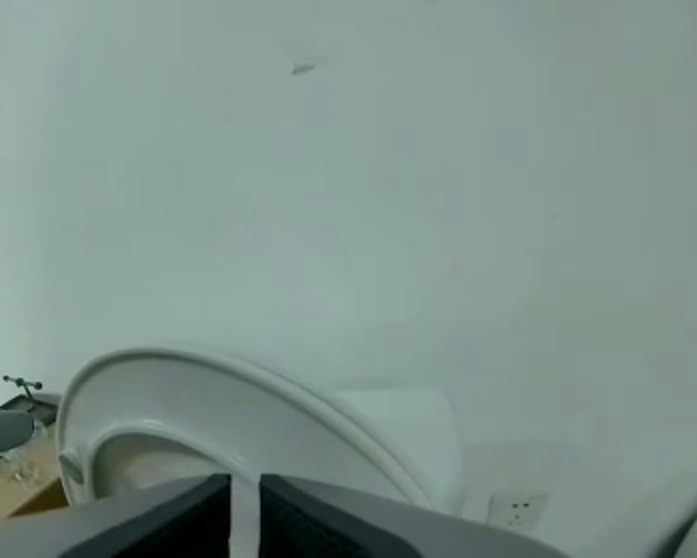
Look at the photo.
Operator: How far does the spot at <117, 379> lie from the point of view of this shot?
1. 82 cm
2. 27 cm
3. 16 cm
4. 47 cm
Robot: 3
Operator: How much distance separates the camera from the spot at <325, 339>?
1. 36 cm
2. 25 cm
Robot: 1
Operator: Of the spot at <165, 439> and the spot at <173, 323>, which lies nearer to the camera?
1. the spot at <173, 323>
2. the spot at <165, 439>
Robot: 2
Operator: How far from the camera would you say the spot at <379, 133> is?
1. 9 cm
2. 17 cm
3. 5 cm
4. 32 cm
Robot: 4
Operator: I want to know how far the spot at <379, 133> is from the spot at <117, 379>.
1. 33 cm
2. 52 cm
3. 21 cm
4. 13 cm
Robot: 1
